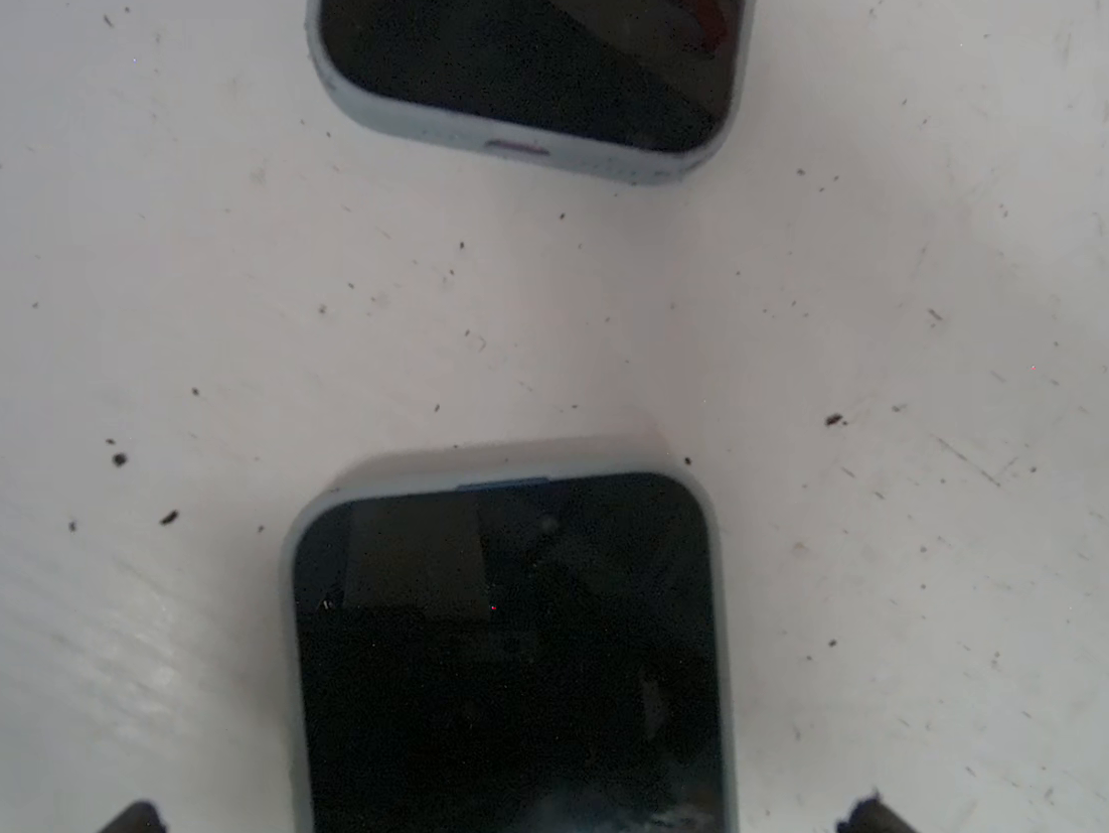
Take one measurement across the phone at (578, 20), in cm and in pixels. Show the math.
Physical size ≈ 7.4 cm
Endpoints: (308, 20), (746, 20)
Apparent size = 746 - 308 = 438 px
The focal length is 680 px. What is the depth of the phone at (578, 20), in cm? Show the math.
Depth = focal length · physical size / apparent size = 680 · 7.4 / 438 = 11.5 cm
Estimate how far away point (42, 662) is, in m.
0.114
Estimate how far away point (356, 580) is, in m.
0.110
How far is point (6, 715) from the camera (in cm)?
11.3
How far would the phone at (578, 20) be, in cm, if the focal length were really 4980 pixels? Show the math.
Depth = focal length · physical size / apparent size = 4980 · 7.4 / 438 = 84.1 cm
